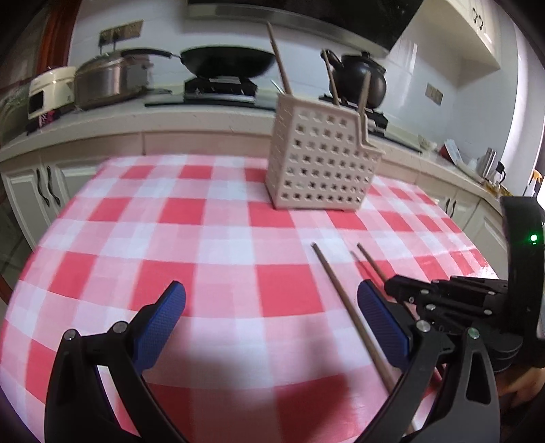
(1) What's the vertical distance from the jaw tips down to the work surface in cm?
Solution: 4.9 centimetres.
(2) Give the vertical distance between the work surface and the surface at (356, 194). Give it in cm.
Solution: 3.3 centimetres.
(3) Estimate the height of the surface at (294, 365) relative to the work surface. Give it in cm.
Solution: 0.0 centimetres.
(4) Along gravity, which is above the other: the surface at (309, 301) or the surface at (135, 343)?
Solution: The surface at (135, 343).
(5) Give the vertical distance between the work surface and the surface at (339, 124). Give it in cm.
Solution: 12.8 centimetres.
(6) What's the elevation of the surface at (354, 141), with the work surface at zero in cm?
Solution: 11.1 centimetres.
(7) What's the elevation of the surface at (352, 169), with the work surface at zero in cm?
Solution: 7.2 centimetres.
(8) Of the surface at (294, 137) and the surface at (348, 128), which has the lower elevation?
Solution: The surface at (294, 137).
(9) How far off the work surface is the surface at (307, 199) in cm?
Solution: 1.8 centimetres.
